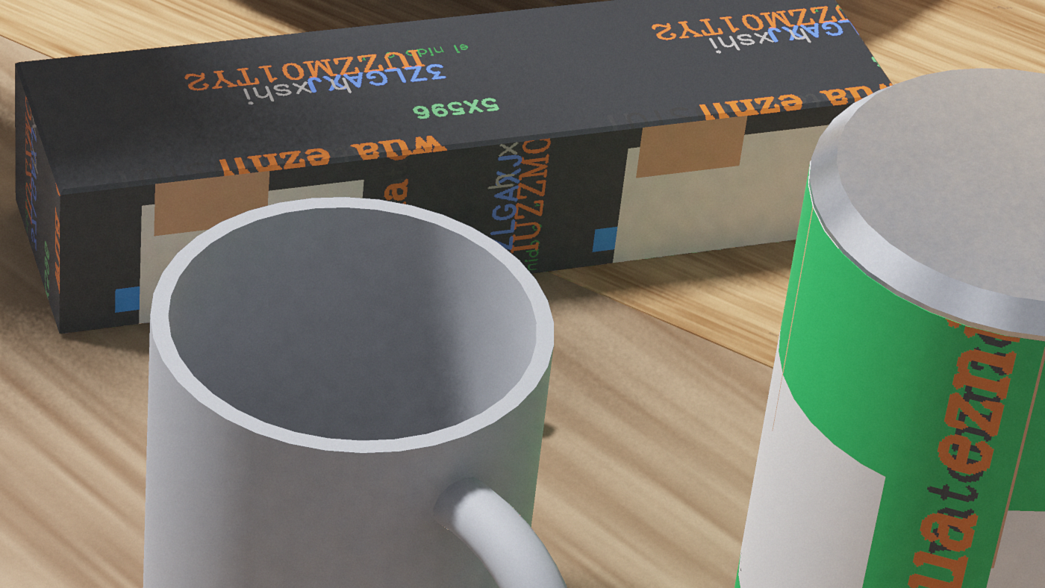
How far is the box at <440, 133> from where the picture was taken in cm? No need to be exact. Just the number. 68
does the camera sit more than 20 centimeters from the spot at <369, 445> Yep
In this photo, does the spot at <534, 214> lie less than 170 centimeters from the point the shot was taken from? Yep
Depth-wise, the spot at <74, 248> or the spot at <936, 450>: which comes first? spot at <936, 450>
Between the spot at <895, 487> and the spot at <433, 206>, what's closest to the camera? spot at <895, 487>
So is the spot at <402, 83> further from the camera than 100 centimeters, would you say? Nope
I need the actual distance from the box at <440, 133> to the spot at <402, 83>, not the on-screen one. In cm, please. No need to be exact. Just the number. 2
